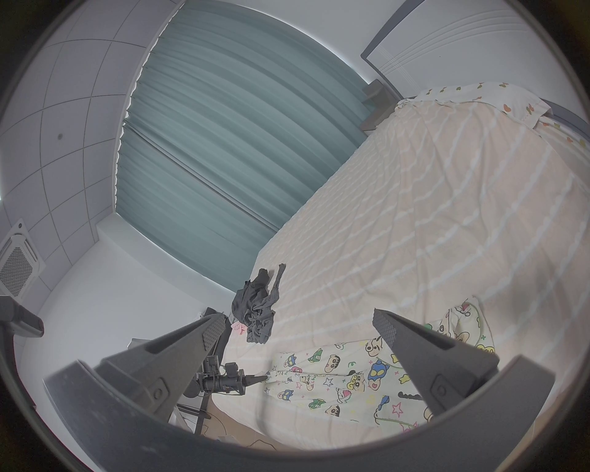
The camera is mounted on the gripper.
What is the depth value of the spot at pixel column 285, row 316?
63.6 centimeters
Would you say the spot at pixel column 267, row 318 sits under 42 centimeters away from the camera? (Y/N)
N
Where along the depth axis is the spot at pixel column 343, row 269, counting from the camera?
51.9 centimeters
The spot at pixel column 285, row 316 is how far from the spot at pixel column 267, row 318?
11.6 centimeters
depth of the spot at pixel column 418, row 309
24.8 centimeters
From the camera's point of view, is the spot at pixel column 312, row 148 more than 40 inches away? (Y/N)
Y
